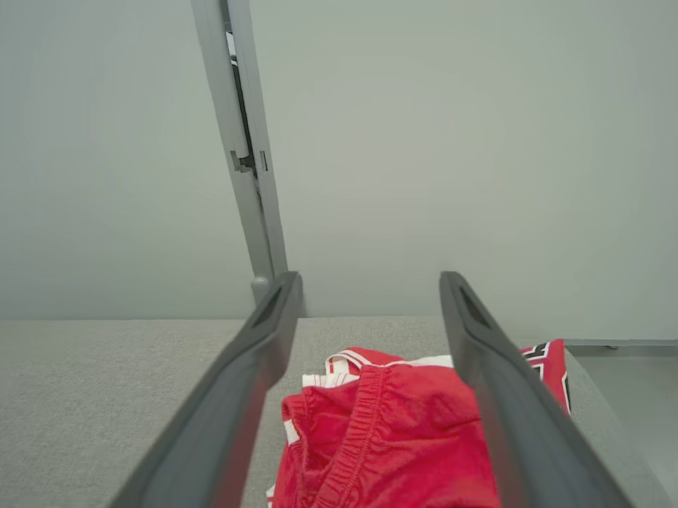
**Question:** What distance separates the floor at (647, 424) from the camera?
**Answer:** Approx. 23.2 in.

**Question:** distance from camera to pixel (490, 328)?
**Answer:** Approx. 3.2 in.

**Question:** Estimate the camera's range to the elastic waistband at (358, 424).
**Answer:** Approx. 8.7 in.

